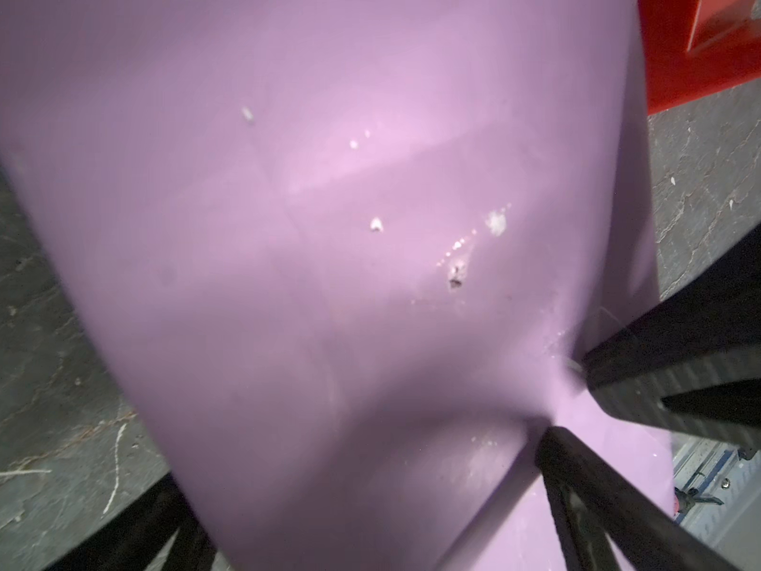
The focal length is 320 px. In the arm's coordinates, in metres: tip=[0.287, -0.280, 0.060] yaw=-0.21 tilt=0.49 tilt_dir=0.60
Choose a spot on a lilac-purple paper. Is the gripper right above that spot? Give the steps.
Lilac-purple paper: pixel (211, 137)
Going straight down, the gripper lands at: (386, 455)
Error right in the picture ≈ -0.037 m
Error up in the picture ≈ 0.073 m
Picture right, in the arm's axes = (cos(yaw), sin(yaw)) = (cos(-0.21), sin(-0.21)) = (0.978, -0.208)
Picture up, in the arm's axes = (-sin(yaw), cos(yaw)) = (0.208, 0.978)
Move = error right × picture right + error up × picture up = -0.037 × (0.978, -0.208) + 0.073 × (0.208, 0.978) = (-0.021, 0.079) m
Goal = tip + move = (0.287, -0.280) + (-0.021, 0.079) = (0.266, -0.201) m
Distance to move = √((-0.021)² + 0.079²) = 0.082 m
Lined up (within 0.02 m)? 0.082 ≥ 0.02, so no
